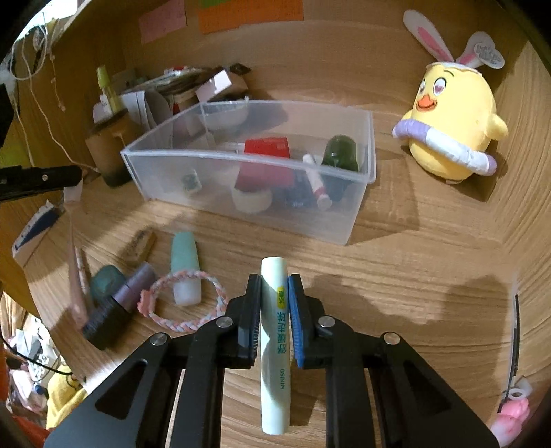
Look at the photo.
camera range to the pale green Miniso tube located at x=274, y=348 ... 9.5cm
depth gap point x=433, y=214 vs point x=353, y=318 ... 5.8cm
less depth (point x=236, y=328 vs the bin located at x=339, y=212) ... Point x=236, y=328
point x=94, y=216 or point x=437, y=121 farther away ... Point x=94, y=216
camera depth of point x=326, y=229 ... 17.2cm
measured distance the bin located at x=339, y=212 to the pale green Miniso tube located at x=274, y=348 ... 10.5cm
point x=240, y=300 distance from viewpoint ... 9.9cm
point x=326, y=229 to point x=353, y=318 straight line ... 7.5cm
